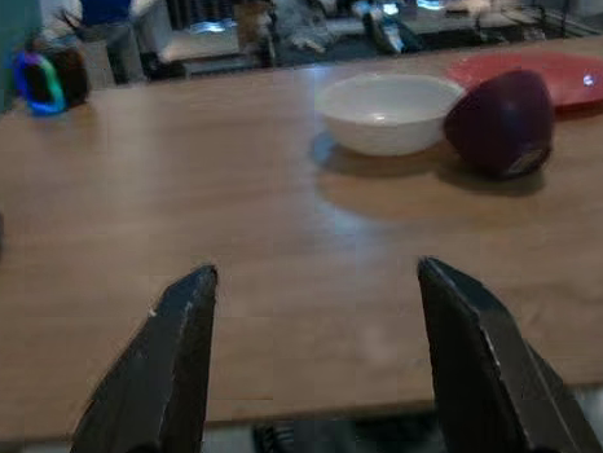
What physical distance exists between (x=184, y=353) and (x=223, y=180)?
434 millimetres

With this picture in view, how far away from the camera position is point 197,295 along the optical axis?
0.093 metres

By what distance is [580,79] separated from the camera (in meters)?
0.636

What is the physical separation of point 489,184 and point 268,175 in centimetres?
20.0

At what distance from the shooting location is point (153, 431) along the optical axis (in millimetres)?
66

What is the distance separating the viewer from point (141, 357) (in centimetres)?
7.8

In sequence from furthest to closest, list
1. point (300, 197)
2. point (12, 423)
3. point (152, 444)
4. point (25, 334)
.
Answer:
point (300, 197) > point (25, 334) > point (12, 423) > point (152, 444)

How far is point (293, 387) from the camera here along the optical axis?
286 millimetres

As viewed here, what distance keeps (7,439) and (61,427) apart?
0.087ft

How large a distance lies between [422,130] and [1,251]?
365 millimetres

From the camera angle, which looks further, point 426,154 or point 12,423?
point 426,154

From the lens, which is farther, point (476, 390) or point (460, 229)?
point (460, 229)

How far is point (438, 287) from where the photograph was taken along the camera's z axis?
10.0cm

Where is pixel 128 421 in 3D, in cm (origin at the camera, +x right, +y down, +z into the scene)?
(-2.2, 2.5, 6.8)

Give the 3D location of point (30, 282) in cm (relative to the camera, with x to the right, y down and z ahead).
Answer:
(-20.0, 4.2, 38.3)

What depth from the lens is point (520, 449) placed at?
69 millimetres

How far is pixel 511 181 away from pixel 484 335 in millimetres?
415

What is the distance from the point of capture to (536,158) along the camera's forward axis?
42.7 centimetres

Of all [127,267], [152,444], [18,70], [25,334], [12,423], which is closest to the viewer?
[152,444]

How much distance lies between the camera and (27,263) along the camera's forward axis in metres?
0.407

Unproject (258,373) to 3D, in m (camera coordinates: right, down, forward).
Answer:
(-0.024, 0.082, 0.296)

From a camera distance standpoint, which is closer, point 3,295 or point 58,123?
point 3,295

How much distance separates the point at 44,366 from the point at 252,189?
239 millimetres
